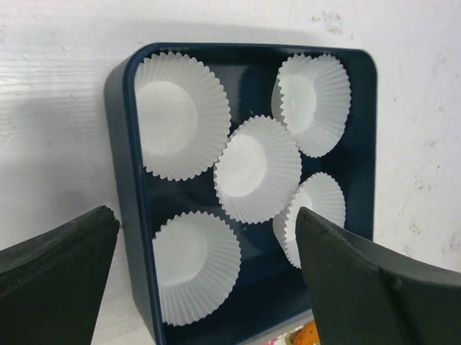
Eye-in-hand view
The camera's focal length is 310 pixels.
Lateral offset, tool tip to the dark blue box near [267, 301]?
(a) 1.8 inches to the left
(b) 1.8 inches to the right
(b)
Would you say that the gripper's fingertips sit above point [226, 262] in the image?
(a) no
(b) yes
(b)
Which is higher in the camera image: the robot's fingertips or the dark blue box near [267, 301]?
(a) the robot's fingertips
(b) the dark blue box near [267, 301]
(a)
